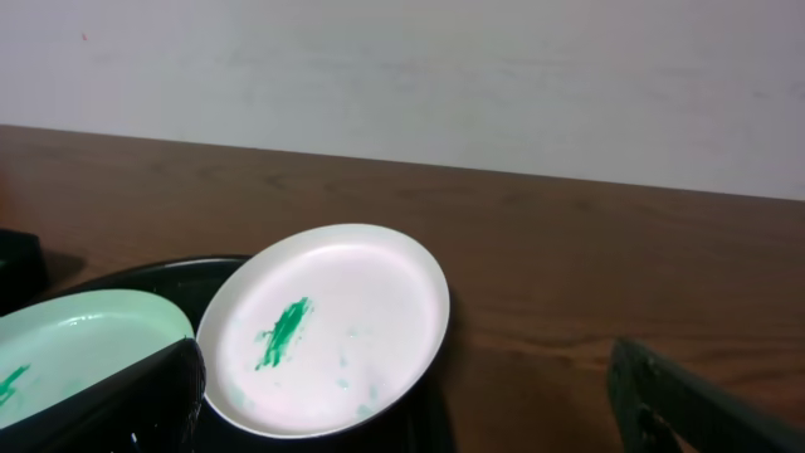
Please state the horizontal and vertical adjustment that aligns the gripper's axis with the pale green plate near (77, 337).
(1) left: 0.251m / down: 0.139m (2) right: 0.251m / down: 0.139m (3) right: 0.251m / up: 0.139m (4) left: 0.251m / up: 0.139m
1
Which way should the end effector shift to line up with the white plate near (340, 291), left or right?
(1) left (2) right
1
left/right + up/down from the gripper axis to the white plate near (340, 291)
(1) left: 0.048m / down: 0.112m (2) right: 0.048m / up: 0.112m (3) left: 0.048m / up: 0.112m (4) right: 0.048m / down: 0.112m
1
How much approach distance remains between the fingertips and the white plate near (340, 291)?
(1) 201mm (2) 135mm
1
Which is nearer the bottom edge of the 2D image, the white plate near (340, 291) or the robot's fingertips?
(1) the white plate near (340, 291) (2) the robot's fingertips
2
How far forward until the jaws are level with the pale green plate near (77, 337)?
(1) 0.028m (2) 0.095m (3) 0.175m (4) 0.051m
3
